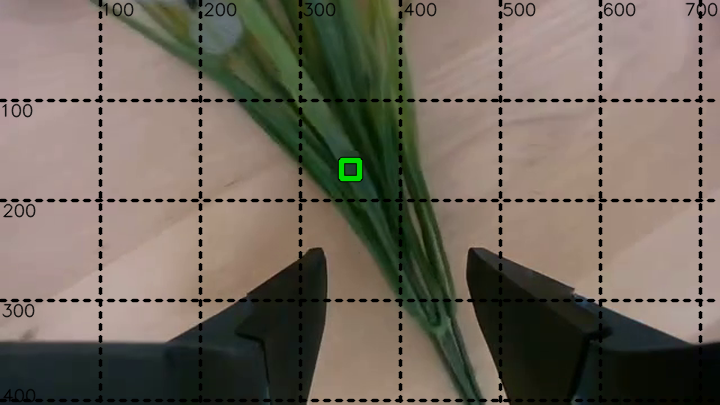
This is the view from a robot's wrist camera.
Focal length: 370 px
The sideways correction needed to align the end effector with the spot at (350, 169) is 1.4 cm to the left.
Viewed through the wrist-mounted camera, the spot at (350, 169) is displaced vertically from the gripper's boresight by 2.8 cm up.
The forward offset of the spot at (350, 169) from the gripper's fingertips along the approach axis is 1.1 cm.
